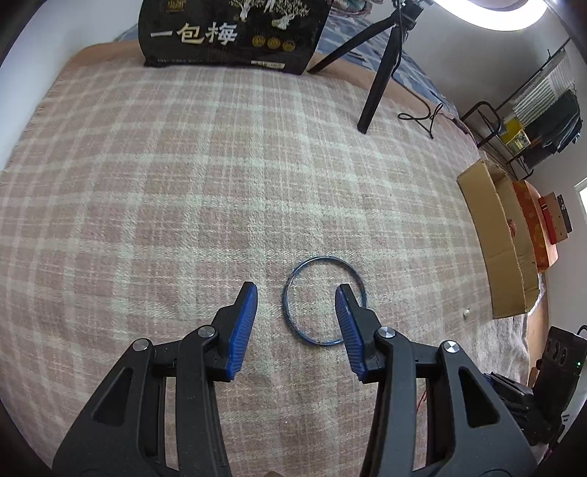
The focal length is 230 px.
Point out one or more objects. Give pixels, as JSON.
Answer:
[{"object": "blue bangle", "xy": [294, 320]}]

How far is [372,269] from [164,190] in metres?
0.18

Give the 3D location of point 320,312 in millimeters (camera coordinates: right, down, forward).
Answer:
(19, 59, 159)

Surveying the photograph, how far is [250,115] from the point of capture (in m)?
0.21

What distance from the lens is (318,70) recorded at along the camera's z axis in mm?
290

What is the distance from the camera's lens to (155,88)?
184 mm

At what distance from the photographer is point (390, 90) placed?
1.157ft

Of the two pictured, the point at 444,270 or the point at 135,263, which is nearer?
the point at 135,263

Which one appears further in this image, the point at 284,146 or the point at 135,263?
the point at 284,146

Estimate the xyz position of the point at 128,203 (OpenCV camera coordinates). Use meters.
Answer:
(-0.127, -0.021, 0.138)

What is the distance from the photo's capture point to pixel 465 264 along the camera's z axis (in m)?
0.24

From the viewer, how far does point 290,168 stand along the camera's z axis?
0.648ft

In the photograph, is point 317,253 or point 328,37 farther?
point 328,37

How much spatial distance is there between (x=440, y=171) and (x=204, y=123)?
340 millimetres

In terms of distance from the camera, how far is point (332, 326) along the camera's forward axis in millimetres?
158

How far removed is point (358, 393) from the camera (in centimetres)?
14.3

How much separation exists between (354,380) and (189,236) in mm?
167

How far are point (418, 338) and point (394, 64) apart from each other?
313 mm
